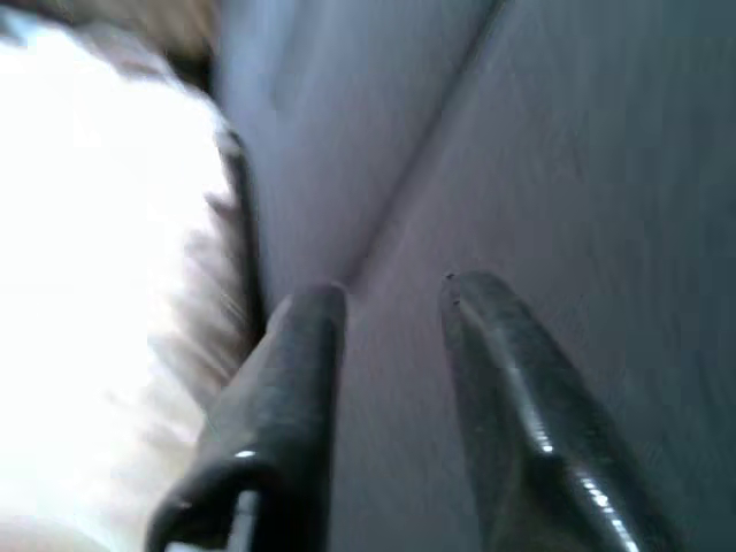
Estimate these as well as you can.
The depth of the spot at (168, 22) is 87.9 centimeters.
The spot at (174, 55) appears at a camera distance of 88.2 centimeters.
The spot at (174, 55) and the spot at (576, 393) sit about 101.3 centimeters from each other.
The spot at (695, 474) lies at roughly 9.9 centimeters from the camera.
The camera is separated from the spot at (621, 18) by 12.7 centimeters.
From where the picture was taken, the spot at (286, 366) is about 6.4 centimeters away.
Measured in 3D, the distance from the spot at (298, 396) to the spot at (695, 474) is 9.3 centimeters.
From the lens, the spot at (576, 393) is about 6.0 centimeters away.
